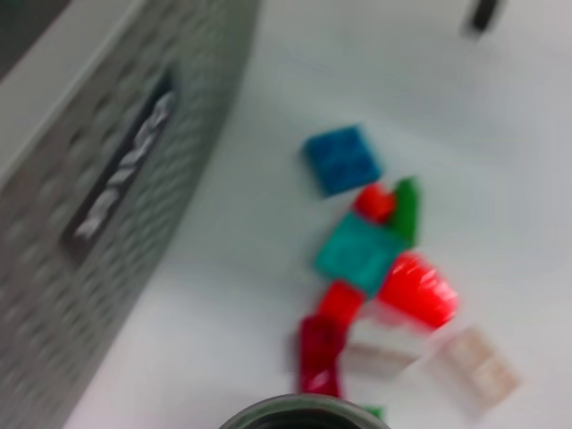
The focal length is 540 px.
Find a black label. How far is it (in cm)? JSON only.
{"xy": [88, 223], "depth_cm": 13.5}
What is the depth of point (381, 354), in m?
0.230
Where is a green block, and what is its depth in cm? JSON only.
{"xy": [404, 221], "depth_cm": 25.4}
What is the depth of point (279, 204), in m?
0.263
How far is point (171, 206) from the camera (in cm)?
20.9
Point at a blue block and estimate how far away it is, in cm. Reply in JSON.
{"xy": [342, 161], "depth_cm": 26.9}
